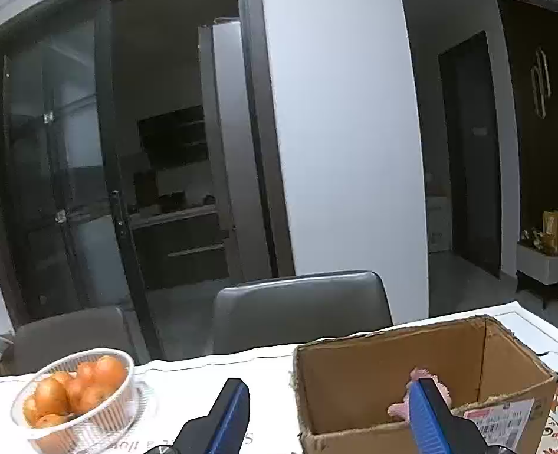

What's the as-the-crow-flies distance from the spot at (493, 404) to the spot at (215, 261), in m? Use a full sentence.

The distance from the spot at (493, 404) to the spot at (215, 261) is 3.24 metres.

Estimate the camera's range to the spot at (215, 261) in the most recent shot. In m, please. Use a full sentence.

The spot at (215, 261) in the most recent shot is at a depth of 3.37 metres.

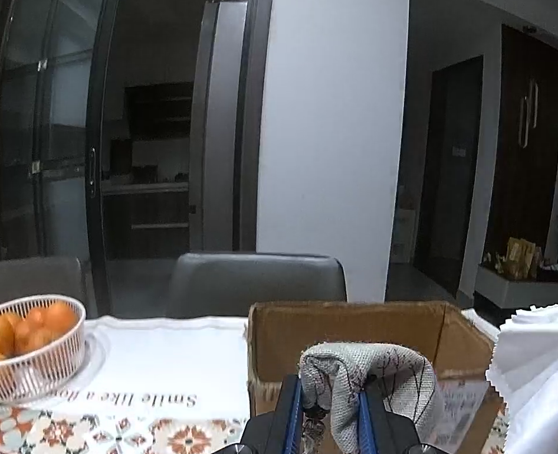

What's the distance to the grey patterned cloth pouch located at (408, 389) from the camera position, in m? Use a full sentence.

The distance between the lens and the grey patterned cloth pouch located at (408, 389) is 0.11 metres.

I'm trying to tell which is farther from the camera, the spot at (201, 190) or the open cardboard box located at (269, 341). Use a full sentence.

For the spot at (201, 190) versus the open cardboard box located at (269, 341), the deeper object is the spot at (201, 190).

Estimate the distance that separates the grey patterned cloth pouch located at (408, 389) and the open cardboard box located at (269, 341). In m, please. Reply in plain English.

Straight-line distance, the grey patterned cloth pouch located at (408, 389) to the open cardboard box located at (269, 341): 0.29 metres.

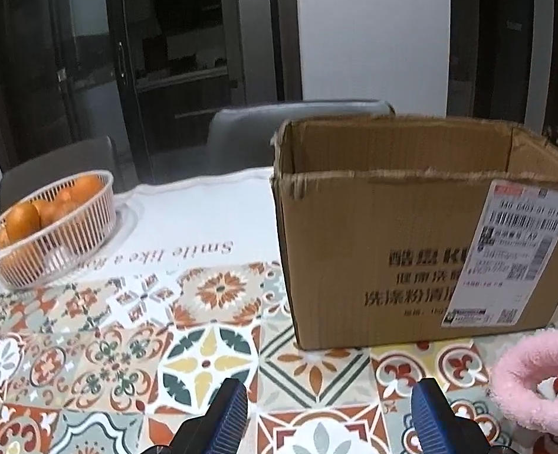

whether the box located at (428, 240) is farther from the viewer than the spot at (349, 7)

no

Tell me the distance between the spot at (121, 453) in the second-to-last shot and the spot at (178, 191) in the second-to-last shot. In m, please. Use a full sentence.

The Euclidean distance from the spot at (121, 453) in the second-to-last shot to the spot at (178, 191) in the second-to-last shot measures 3.10 metres.

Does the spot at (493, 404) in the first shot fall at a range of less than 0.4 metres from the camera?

yes

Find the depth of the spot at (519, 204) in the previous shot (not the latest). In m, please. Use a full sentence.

The spot at (519, 204) in the previous shot (not the latest) sits 2.31 metres from the camera.

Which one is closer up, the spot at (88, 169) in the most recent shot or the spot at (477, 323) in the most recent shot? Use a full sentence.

Comparing the spot at (88, 169) in the most recent shot with the spot at (477, 323) in the most recent shot, the nearer to the camera is the spot at (477, 323) in the most recent shot.

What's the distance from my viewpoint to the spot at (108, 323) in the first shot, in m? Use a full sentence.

The range from the camera to the spot at (108, 323) in the first shot is 0.74 metres.

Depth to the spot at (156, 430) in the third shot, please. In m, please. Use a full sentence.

The camera sees the spot at (156, 430) in the third shot at a depth of 0.23 metres.

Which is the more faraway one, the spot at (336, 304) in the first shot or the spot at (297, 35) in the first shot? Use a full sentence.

Between the spot at (336, 304) in the first shot and the spot at (297, 35) in the first shot, the object deeper in the scene is the spot at (297, 35) in the first shot.

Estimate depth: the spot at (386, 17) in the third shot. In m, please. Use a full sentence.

The photo places the spot at (386, 17) in the third shot at a depth of 1.18 metres.

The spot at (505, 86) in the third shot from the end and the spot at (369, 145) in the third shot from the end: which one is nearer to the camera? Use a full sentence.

Weighing the spot at (505, 86) in the third shot from the end against the spot at (369, 145) in the third shot from the end for camera distance, the nearer is the spot at (369, 145) in the third shot from the end.

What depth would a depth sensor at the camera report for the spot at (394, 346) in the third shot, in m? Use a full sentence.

The camera is separated from the spot at (394, 346) in the third shot by 0.27 metres.

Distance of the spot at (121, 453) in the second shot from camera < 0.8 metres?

yes

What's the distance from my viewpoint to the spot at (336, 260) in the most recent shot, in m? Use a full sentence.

Relative to the camera, the spot at (336, 260) in the most recent shot sits at a depth of 0.23 metres.

